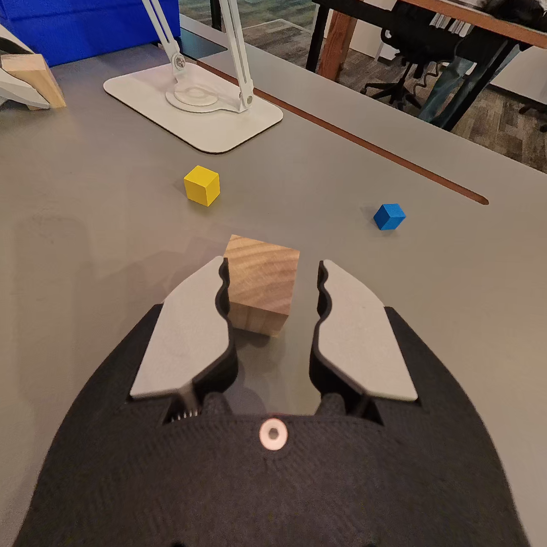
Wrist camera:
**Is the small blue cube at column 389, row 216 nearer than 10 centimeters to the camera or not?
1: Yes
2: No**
2: No

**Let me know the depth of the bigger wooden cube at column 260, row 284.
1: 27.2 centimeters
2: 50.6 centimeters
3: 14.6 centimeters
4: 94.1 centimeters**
3: 14.6 centimeters

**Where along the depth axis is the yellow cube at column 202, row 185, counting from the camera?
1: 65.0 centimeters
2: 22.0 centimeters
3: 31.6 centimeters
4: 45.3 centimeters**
2: 22.0 centimeters

